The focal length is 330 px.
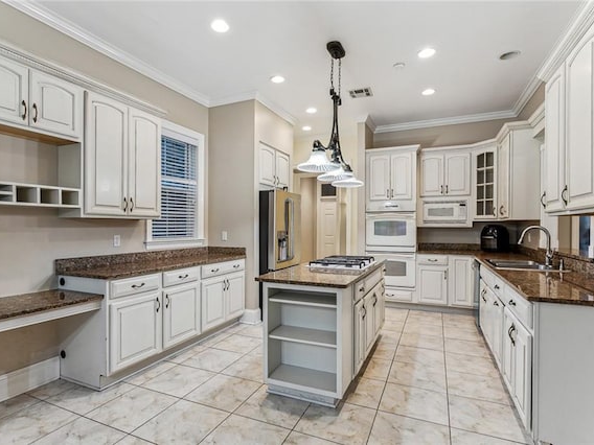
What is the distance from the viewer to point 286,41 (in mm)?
3081

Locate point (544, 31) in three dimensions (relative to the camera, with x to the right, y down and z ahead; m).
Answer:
(2.19, -1.70, 2.94)

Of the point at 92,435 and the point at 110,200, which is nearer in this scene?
the point at 92,435

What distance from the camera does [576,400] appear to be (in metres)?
1.81

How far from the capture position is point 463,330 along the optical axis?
407 cm

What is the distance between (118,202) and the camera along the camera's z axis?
2.96 metres

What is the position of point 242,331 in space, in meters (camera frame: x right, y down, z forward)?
(-0.68, 1.35, 4.02)

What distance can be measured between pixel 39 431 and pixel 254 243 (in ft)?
8.82

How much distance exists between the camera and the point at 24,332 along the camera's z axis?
99.5 inches

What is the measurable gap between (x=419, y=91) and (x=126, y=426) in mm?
4564

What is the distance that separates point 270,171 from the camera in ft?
15.3

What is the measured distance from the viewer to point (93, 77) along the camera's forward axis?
301cm

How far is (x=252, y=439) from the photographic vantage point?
6.57ft

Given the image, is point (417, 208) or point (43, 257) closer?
point (43, 257)

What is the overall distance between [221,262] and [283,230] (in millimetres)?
1015

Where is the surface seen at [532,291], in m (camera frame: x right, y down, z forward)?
(1.40, 0.41, 1.97)

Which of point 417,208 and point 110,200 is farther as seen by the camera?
point 417,208

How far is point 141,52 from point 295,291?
9.22ft

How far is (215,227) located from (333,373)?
2.64 metres

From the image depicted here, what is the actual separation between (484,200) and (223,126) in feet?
12.6

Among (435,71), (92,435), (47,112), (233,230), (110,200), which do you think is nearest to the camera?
(92,435)

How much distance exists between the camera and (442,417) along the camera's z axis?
2.27m

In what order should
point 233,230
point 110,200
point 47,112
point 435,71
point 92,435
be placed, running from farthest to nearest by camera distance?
point 233,230 > point 435,71 > point 110,200 > point 47,112 > point 92,435
